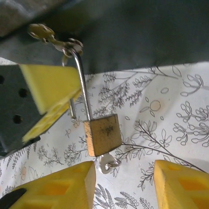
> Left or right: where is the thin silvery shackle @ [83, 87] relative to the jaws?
left
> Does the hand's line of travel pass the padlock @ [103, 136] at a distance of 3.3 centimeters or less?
yes
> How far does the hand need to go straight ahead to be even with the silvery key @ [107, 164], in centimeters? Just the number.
3.7
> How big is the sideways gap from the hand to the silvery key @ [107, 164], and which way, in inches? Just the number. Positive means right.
-0.5
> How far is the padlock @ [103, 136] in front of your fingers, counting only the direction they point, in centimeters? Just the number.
3.1
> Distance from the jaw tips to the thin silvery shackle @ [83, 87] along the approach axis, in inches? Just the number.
2.0
